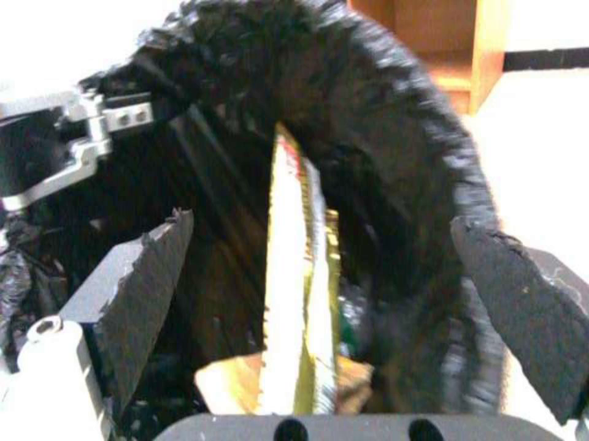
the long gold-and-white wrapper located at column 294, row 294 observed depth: 198 mm
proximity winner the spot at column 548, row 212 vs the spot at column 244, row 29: the spot at column 244, row 29
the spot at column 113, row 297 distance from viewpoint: 75 mm
